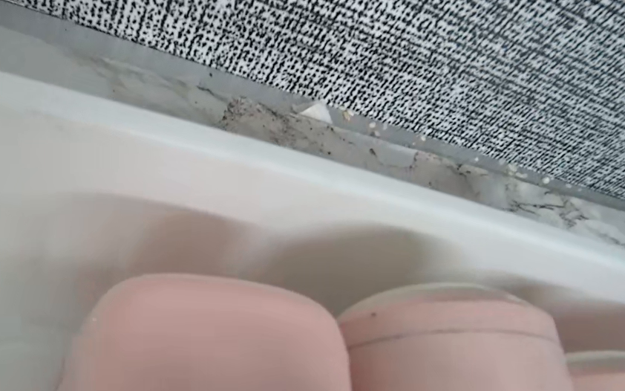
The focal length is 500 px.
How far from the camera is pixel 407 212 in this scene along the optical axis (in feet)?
0.497

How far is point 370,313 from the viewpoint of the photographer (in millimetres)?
119

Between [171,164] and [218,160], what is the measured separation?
0.46 inches

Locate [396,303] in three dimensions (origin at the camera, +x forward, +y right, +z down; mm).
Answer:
(119, 18, 23)

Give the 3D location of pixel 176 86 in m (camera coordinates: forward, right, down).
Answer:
(0.223, -0.063, -0.046)

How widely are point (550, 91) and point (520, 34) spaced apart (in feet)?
0.166

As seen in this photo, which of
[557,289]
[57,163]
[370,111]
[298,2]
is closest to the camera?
[57,163]

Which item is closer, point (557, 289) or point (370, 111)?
point (557, 289)

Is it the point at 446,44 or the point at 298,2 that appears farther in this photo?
the point at 446,44

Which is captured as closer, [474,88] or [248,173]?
[248,173]

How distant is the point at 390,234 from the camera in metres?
0.157

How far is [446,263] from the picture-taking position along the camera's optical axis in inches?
6.81

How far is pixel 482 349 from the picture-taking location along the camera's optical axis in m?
0.113

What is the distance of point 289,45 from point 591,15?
0.149 m

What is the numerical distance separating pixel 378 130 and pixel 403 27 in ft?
0.173

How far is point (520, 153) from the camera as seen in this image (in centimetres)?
36.7

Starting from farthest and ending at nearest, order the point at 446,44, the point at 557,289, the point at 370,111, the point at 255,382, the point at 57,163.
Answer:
the point at 370,111, the point at 446,44, the point at 557,289, the point at 57,163, the point at 255,382

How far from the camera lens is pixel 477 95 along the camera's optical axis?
321 mm

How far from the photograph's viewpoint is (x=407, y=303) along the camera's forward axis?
11.8cm

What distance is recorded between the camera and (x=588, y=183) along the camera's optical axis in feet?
1.340

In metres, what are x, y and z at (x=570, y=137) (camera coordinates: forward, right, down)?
(0.365, 0.155, -0.031)

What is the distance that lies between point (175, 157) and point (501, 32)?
0.224 metres

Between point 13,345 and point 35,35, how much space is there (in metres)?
0.125
